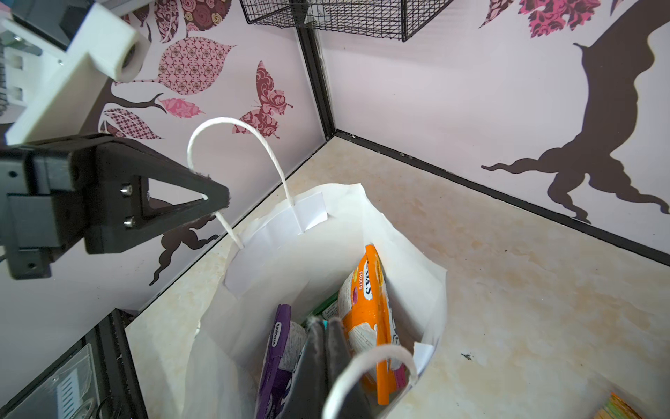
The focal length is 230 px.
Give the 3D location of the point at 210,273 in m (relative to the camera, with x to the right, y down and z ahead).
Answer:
(-0.264, 0.163, 0.544)

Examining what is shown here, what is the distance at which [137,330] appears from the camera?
500mm

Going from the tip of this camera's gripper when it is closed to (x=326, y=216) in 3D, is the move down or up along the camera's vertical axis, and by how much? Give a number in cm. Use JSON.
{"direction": "up", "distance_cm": 3.2}

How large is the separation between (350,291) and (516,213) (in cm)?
39.6

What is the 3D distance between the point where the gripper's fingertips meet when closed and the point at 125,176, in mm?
151

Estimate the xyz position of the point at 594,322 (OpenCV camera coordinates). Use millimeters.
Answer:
(385, 165, 335)

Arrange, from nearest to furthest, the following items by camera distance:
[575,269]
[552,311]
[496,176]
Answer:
[552,311] < [575,269] < [496,176]

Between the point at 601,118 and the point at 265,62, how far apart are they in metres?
0.635

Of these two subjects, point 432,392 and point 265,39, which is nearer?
point 432,392

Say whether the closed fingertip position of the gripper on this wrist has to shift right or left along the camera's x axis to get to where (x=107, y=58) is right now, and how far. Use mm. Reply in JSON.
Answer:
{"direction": "left", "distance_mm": 123}

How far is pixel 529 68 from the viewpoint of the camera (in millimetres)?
370

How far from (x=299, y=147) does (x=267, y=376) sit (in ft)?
2.012

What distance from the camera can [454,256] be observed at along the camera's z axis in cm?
43.8

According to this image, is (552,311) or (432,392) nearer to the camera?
(432,392)

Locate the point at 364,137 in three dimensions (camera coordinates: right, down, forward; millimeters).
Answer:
(122, -178, 721)

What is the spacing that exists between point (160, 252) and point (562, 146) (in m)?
0.855

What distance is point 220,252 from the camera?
579mm

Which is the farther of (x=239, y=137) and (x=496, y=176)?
(x=239, y=137)

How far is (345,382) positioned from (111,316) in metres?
0.722

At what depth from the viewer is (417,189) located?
55.2 centimetres

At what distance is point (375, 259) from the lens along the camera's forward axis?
0.854 ft

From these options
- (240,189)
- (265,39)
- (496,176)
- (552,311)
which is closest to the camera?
(552,311)

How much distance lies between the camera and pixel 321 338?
80 mm

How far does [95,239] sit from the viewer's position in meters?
0.150

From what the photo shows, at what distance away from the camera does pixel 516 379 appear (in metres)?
0.319

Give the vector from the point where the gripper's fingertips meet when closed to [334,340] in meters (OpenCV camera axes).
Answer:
(0.004, -0.006, -0.015)

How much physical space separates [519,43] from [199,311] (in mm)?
730
